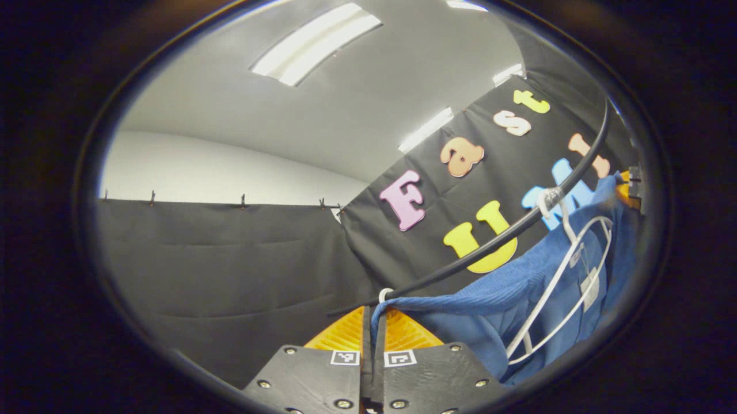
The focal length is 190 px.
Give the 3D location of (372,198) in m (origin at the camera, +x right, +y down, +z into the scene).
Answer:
(0.023, -0.083, 1.193)

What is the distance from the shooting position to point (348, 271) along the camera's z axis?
1025 millimetres

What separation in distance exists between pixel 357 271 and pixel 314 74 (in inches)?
81.95

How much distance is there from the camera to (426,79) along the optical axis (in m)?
1.655

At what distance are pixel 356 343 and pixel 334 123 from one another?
97.85 inches

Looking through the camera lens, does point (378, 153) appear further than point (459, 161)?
Yes

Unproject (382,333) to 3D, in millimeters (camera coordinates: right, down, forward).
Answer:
(9, 89, 91)

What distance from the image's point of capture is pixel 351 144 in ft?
8.353

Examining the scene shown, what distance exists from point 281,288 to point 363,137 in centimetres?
241.4

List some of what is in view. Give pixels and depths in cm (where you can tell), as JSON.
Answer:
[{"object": "black rail", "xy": [521, 225], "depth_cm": 18.6}, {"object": "blue ribbed garment", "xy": [489, 299]}, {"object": "white hanger", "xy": [555, 277]}]

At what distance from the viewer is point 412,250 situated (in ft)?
3.056

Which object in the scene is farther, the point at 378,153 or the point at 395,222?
the point at 378,153

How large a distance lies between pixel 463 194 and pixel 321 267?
2.842 ft

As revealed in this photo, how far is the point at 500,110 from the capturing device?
636 mm

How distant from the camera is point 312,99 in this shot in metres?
1.672

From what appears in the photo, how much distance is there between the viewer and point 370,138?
2552 mm

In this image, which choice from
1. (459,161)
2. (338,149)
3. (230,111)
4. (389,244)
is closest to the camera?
(459,161)

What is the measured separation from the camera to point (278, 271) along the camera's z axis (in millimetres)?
793
